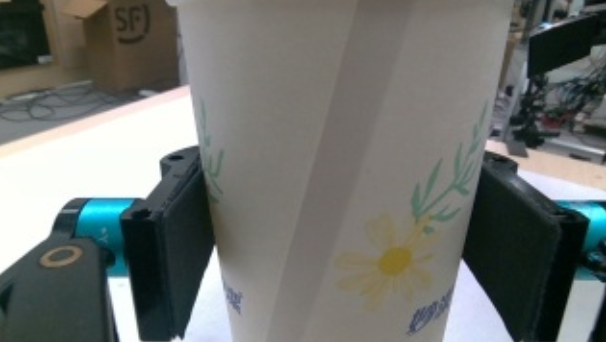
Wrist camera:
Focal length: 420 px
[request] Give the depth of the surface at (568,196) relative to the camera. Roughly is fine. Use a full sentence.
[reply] The camera is separated from the surface at (568,196) by 362 mm.
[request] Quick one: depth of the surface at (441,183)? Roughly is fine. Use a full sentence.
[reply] From the viewpoint of this photo, the surface at (441,183) is 72 mm away.
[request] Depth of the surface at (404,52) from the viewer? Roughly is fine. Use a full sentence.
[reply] The surface at (404,52) sits 62 mm from the camera.
